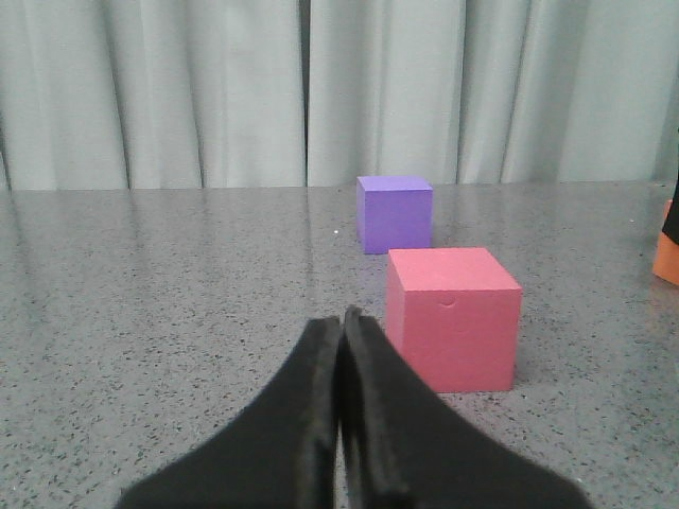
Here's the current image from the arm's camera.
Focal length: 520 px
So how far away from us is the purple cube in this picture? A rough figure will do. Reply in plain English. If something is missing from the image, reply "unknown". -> 465 millimeters.
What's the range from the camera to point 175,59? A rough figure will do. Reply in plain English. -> It's roughly 661 millimeters from the lens.
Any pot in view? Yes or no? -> No
